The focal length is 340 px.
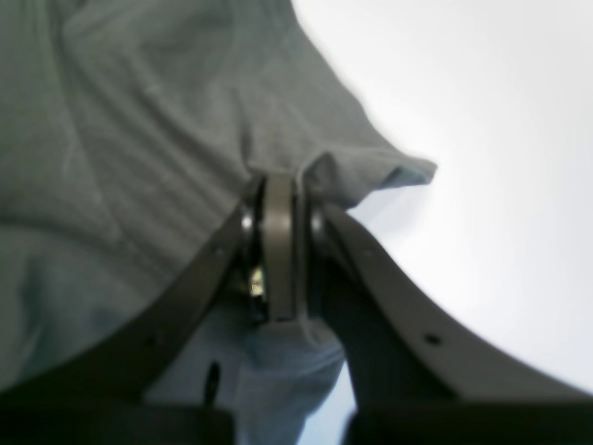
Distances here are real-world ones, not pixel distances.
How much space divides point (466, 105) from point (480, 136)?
20mm

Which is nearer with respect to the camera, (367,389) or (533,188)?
(367,389)

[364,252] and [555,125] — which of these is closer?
[364,252]

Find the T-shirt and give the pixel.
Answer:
(47,154)

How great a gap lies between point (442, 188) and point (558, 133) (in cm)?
9.0

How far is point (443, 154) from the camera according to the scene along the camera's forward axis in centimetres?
18.5

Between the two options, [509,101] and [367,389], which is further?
[509,101]

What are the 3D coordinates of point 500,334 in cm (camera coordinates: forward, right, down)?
(21.4, 12.8, 7.0)

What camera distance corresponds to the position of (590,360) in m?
0.247

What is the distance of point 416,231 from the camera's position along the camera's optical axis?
18.8cm

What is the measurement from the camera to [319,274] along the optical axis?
97 millimetres

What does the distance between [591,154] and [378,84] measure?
0.162 meters

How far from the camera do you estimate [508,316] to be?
0.707 ft

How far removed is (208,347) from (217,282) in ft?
0.044

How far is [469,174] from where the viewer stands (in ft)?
0.633

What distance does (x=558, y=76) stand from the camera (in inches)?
7.98

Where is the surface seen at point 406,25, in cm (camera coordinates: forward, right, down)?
(16.8, 5.4, -9.7)

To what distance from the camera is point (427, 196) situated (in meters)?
0.187
